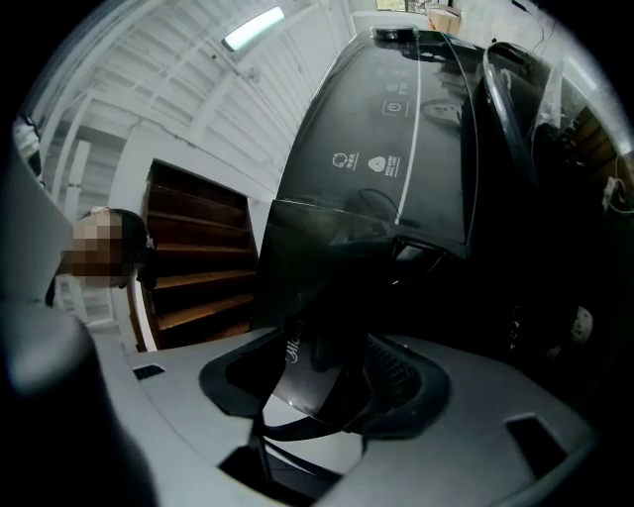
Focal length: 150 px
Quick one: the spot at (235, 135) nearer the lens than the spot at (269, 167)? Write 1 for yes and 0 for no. 1
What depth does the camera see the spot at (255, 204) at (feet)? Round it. approximately 7 ft
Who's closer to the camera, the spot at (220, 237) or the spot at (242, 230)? the spot at (220, 237)
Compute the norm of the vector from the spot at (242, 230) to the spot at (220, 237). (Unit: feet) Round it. approximately 1 ft
